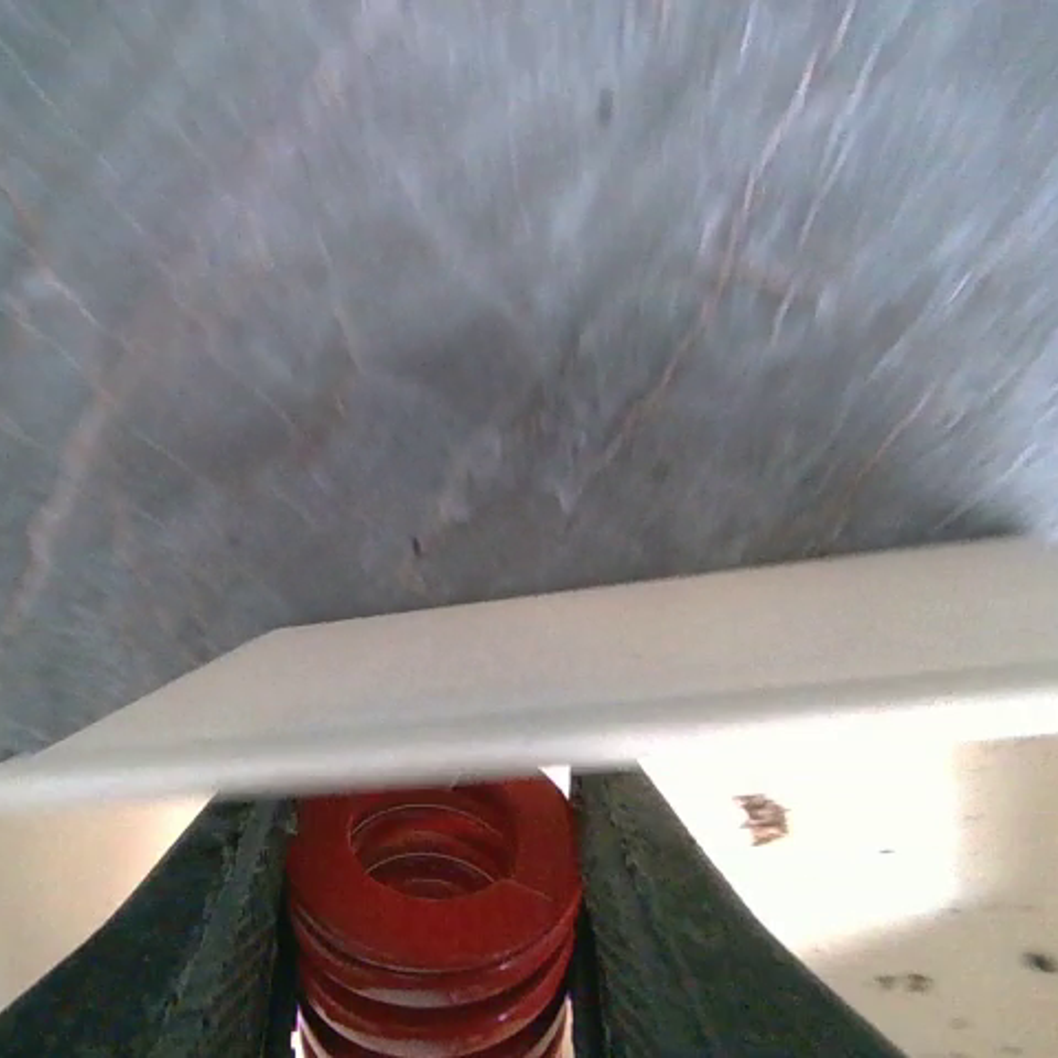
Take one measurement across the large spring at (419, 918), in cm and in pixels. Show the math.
True span ≈ 2.7 cm
Edge pixels: (292, 918), (574, 918)
Apparent span = 574 - 292 = 282 px
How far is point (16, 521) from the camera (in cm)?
15.9
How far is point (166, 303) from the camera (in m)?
0.15
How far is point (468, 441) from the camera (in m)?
0.14
